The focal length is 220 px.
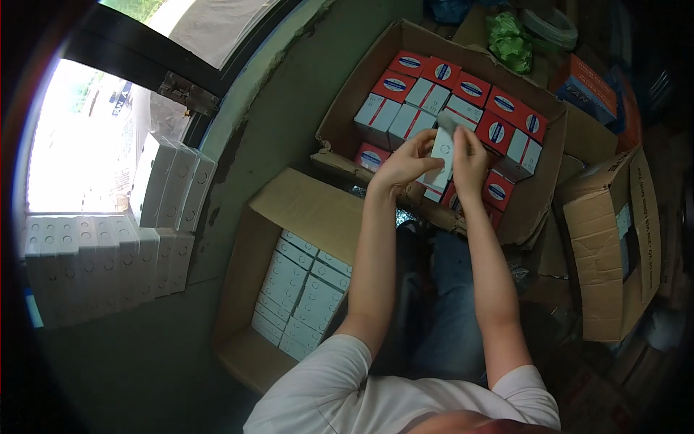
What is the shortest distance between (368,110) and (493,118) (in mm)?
419

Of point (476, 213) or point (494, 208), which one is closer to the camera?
point (476, 213)

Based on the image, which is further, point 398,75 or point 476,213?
point 398,75

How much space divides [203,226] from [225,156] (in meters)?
0.14

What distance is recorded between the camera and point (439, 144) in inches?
13.69

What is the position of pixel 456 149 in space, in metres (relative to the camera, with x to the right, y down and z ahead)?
(0.149, -0.113, 0.306)

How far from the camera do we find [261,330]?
2.197 ft

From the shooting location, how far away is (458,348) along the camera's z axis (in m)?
0.35

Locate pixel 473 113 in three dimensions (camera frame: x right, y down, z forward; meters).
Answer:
(0.369, -0.352, 0.583)

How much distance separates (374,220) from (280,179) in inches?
10.86

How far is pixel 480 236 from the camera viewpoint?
31.2cm

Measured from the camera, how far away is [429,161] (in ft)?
1.07

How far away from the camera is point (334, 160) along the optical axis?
0.54m

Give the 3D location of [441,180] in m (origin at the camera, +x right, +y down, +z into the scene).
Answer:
(0.145, -0.074, 0.368)

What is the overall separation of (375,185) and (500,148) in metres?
0.52

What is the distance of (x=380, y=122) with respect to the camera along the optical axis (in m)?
0.65

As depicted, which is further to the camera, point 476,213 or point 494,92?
point 494,92

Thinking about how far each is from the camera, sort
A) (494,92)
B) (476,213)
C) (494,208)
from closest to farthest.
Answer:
(476,213)
(494,92)
(494,208)

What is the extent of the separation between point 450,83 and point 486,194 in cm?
42.1

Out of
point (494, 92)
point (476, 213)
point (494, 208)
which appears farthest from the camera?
point (494, 208)

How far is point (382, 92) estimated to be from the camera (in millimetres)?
650

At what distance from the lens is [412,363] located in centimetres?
44.9

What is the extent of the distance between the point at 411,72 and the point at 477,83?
23.6 centimetres
